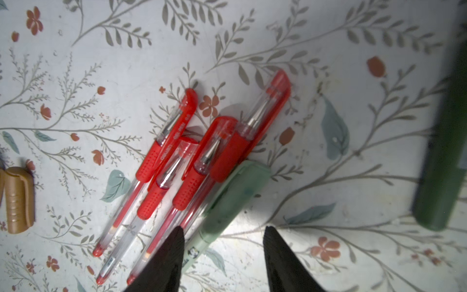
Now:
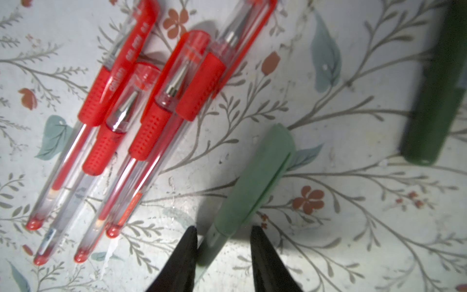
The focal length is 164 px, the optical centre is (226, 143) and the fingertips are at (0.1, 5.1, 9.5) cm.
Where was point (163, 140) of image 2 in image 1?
[199, 195]
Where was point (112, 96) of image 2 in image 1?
[161, 163]
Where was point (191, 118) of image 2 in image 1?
[221, 181]
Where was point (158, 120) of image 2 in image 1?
[196, 181]
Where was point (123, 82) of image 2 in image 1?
[169, 153]
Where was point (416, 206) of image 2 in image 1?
[433, 263]
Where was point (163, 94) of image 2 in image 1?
[200, 161]
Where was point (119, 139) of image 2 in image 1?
[165, 192]
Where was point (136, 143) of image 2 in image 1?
[178, 198]
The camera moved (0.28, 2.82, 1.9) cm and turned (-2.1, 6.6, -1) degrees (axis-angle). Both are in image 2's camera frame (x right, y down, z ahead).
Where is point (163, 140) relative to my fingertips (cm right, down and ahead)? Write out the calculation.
Match in image 1: (199, 195)
Lens distortion: small, but non-square pixels can throw off triangulation
Estimated depth ≈ 8.4 cm
Right of the camera = (x - centre x) * depth / focal length = (163 - 226) * 8.4 / 164 = -3.2 cm
Down from the camera = (y - centre y) * depth / focal length = (140 - 143) * 8.4 / 164 = -0.2 cm
From the fingertips = (right, down, depth) - fingertips = (-3.2, -0.2, 8.4) - (0.1, 5.1, 9.5) = (-3.3, -5.3, -1.1) cm
Between the fingers? no
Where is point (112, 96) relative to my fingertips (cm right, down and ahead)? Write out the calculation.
Match in image 1: (161, 163)
Lens distortion: small
Corrected for the turn = (161, 163) rotated by (2.1, -6.6, 1) degrees = (138, 156)
Disparity in y = 156 - 96 = 60 px
Pixels from centre = 156 - 143 = 13 px
Depth = (focal length * move down - pixels from centre * move ahead) / disparity = (164 * 2.82 - 13 * 1.9) / 60 = (462.48 - 24.7) / 60 = 437.78 / 60 = 7.3 cm
Right of the camera ≈ -5.1 cm
Down from the camera ≈ -1.9 cm
From the fingertips = (right, down, depth) - fingertips = (-5.1, -1.9, 7.3) - (0.1, 5.1, 9.5) = (-5.2, -7.0, -2.2) cm
Between the fingers? no
